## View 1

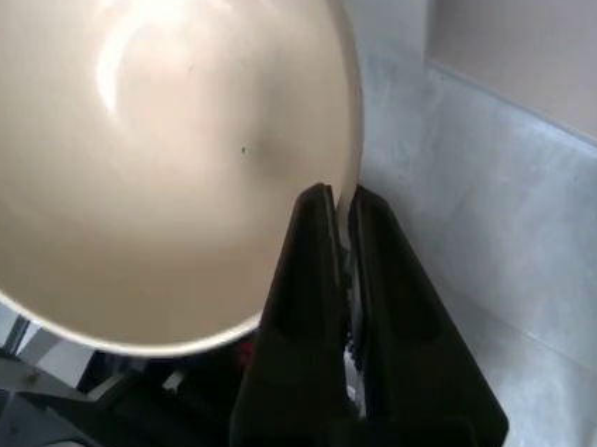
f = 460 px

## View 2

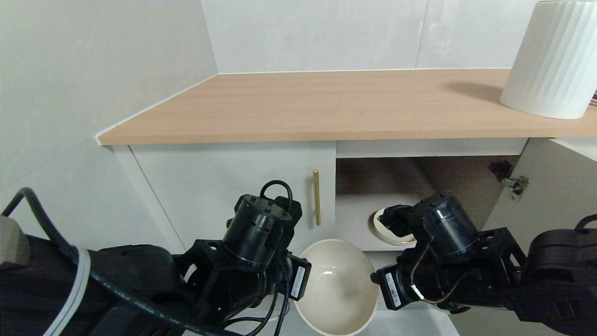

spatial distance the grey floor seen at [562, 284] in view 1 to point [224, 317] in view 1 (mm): 589
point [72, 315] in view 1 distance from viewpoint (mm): 171
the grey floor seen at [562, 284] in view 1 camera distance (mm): 610
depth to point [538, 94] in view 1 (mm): 507
